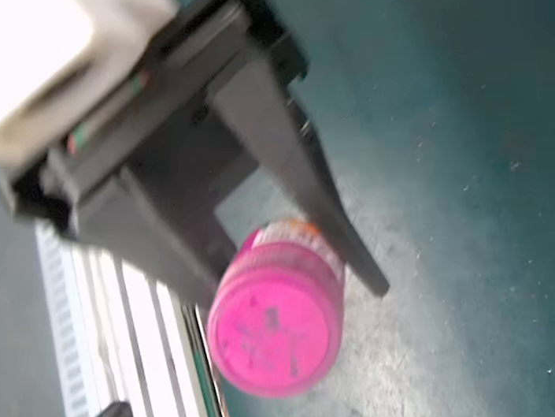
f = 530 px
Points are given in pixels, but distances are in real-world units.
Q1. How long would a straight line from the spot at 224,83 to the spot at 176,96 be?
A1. 1.6cm

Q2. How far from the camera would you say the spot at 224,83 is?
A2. 16.3cm

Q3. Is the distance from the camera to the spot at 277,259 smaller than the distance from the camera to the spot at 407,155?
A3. Yes

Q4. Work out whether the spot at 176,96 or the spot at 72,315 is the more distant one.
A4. The spot at 72,315

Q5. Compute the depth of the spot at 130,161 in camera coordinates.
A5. 17.1cm

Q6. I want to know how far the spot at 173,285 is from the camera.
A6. 17.3cm

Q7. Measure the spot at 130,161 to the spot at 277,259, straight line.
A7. 6.0cm

